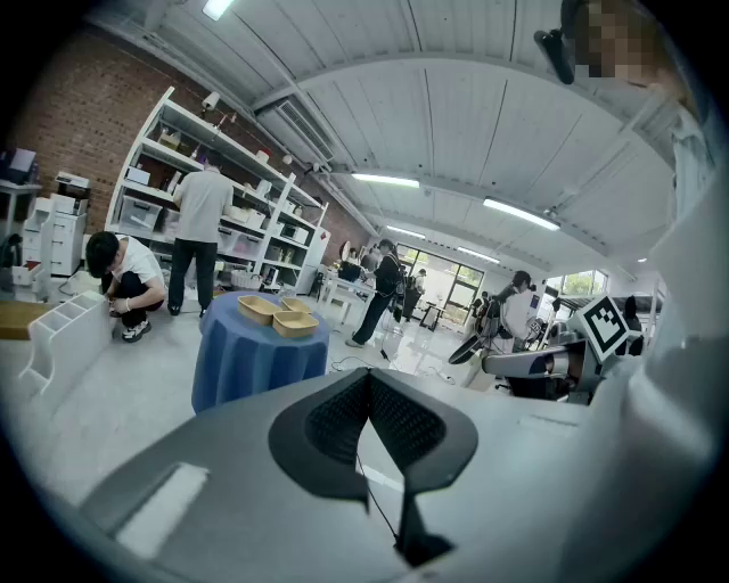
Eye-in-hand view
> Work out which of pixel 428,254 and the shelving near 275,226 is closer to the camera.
shelving near 275,226
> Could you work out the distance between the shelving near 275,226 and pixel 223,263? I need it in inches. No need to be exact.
40
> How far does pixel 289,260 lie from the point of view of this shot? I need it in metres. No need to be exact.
3.04
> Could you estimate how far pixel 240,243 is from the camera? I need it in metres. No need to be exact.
1.87
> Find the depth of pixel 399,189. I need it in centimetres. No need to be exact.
331
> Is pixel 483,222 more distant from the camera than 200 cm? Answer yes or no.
Yes
